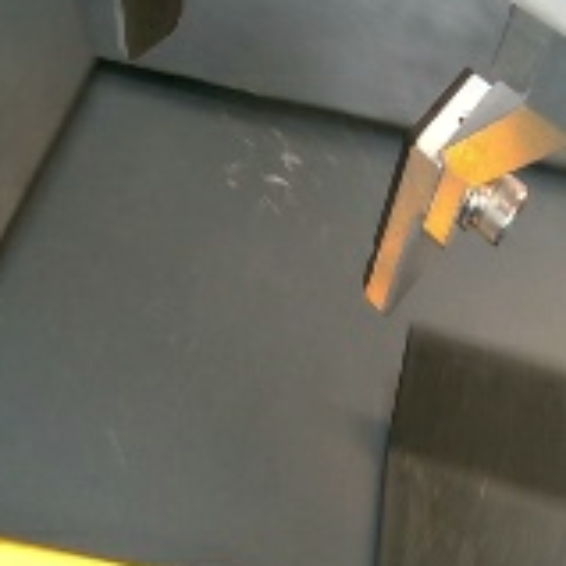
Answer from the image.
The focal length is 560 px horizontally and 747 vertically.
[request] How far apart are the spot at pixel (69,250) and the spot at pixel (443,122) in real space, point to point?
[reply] Somewhere around 22.1 centimetres.
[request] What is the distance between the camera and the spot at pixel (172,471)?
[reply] The spot at pixel (172,471) sits about 23.8 centimetres away.
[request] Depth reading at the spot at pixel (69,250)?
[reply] Maybe 28.5 centimetres.
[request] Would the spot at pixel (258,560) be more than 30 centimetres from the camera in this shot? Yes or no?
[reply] no
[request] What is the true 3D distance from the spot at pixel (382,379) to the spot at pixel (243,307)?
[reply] About 7.0 centimetres, straight-line.
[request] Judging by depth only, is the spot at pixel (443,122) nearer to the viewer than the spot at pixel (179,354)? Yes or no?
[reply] yes
